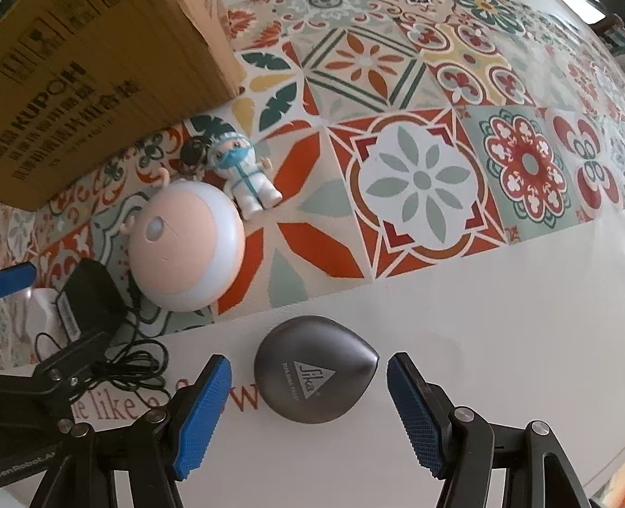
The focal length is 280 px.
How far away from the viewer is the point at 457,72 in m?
0.164

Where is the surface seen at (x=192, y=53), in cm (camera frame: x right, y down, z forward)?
(-6.1, -10.8, 11.3)

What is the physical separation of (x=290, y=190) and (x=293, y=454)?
15.7cm

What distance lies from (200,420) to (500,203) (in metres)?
0.192

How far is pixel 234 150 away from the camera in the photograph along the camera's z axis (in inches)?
5.47

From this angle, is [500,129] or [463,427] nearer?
[463,427]

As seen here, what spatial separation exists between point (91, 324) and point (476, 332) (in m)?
0.229

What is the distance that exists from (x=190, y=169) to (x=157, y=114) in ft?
0.153

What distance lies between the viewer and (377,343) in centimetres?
14.5

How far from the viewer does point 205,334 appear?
6.03 inches

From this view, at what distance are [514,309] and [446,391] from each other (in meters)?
0.066

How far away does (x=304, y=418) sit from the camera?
0.119 m

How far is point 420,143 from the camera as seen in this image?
15.8 centimetres

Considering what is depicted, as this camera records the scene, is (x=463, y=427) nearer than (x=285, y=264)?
Yes

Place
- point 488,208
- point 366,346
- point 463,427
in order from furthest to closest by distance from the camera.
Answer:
point 488,208, point 366,346, point 463,427

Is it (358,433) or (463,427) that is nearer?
(463,427)

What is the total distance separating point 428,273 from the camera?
0.485ft

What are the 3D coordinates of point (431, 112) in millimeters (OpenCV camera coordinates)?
(78, -95, 160)

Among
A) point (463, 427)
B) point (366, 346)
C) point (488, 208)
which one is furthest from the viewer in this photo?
point (488, 208)

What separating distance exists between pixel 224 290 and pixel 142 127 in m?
0.129

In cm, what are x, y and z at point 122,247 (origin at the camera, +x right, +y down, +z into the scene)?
(-13.1, -0.8, 16.6)

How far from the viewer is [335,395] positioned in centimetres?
11.7

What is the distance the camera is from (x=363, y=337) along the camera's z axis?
0.146m
